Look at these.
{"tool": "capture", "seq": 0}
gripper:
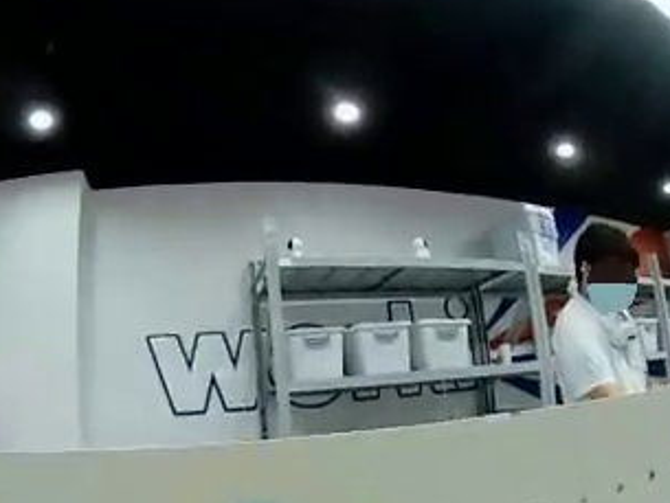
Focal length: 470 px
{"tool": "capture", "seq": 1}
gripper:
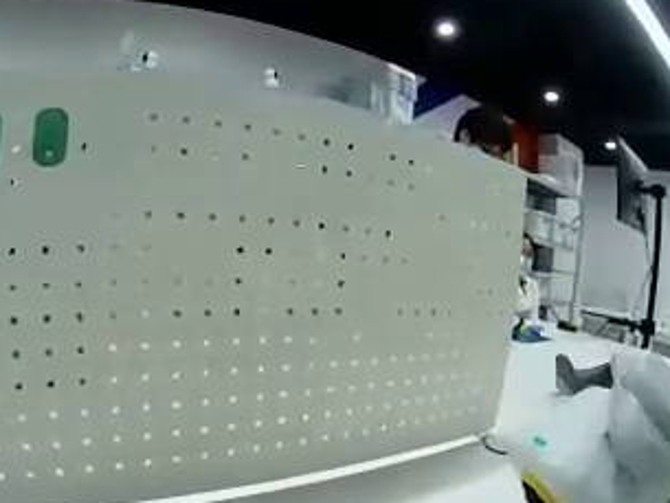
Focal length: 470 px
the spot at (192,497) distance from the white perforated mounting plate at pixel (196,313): 0.18 metres
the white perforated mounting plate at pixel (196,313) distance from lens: 0.36 metres
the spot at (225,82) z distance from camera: 0.36 metres
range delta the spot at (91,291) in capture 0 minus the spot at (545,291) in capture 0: -0.60 metres
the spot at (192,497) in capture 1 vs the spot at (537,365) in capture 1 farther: The spot at (537,365) in capture 1
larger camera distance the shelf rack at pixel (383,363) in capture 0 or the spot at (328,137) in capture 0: The spot at (328,137) in capture 0
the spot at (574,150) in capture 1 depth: 4.87 metres
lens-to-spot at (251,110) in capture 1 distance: 0.38 metres
